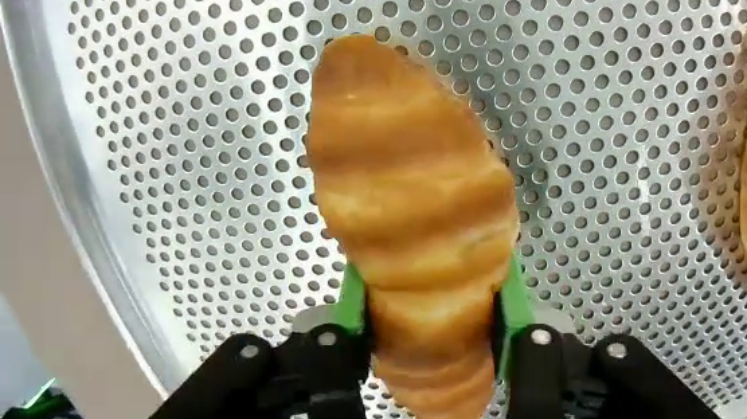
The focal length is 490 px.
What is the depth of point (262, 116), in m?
0.155
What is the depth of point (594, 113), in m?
0.152
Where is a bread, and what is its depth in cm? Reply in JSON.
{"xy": [417, 200], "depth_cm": 11.3}
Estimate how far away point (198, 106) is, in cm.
15.5
